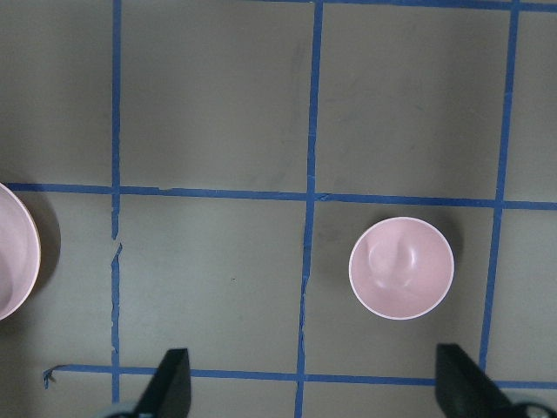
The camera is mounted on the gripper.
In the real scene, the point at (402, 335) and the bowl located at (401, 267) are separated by 3.5 inches, point to point.
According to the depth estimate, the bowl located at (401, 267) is 20.1 inches from the camera.
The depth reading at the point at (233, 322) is 20.4 inches.
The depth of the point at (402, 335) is 20.5 inches.
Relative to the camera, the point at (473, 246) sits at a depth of 20.0 inches.
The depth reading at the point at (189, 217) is 19.8 inches.
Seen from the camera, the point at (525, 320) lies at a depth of 20.3 inches.
